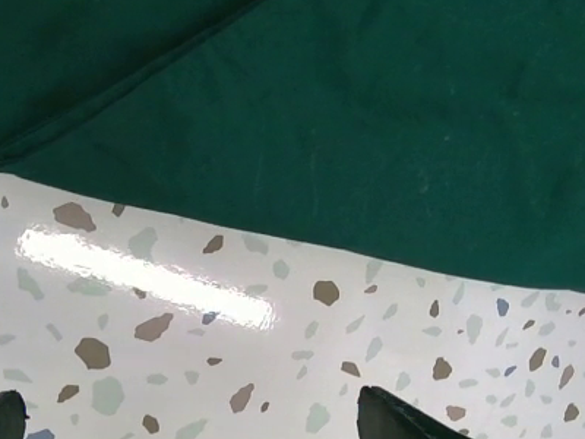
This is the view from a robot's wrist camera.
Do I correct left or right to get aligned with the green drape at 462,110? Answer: right
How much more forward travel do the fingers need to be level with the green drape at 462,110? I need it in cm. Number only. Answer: 20.6
